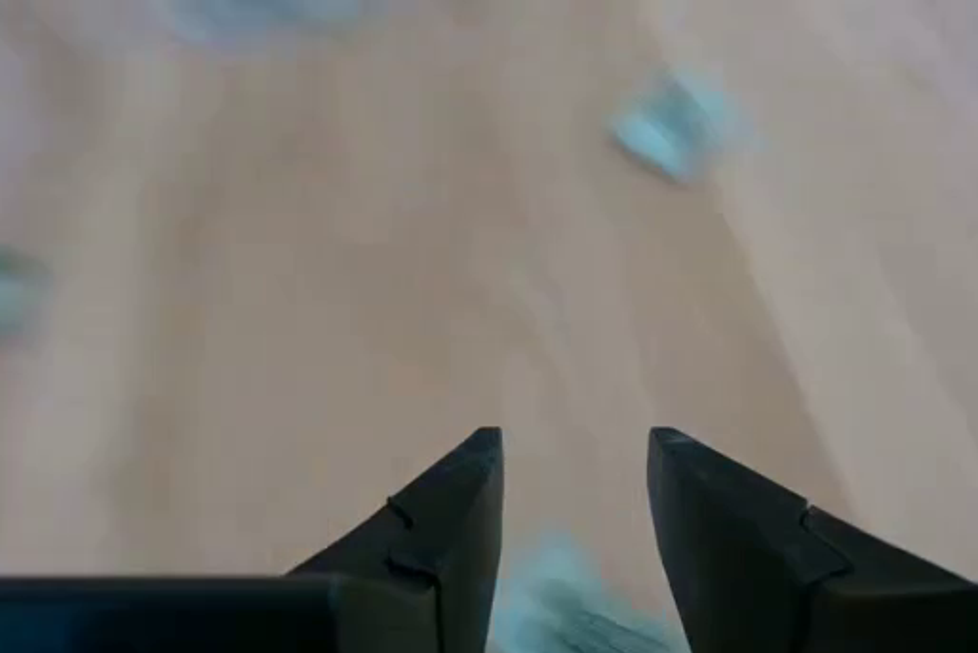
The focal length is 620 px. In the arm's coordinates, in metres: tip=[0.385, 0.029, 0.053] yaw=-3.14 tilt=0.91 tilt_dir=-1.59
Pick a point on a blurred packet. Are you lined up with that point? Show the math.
Blurred packet: at (569, 621)
Where the gripper would land if it went straight down: (551, 541)
Error right in the image ≈ 0.004 m
Error up in the image ≈ -0.019 m
Image right, in the arm's axes = (cos(yaw), sin(yaw)) = (cos(-3.14), sin(-3.14)) = (-1.000, -0.002)
Image up, in the arm's axes = (-sin(yaw), cos(yaw)) = (0.002, -1.000)
Move = error right · image right + error up · image up = 0.004 · (-1.000, -0.002) + (-0.019) · (0.002, -1.000) = (-0.004, 0.019) m
Goal = tip + move = (0.385, 0.029) + (-0.004, 0.019) = (0.381, 0.048) m
Distance to move = √((-0.004)² + 0.019²) = 0.019 m
Lined up (within 0.02 m)? 0.019 < 0.02, so yes
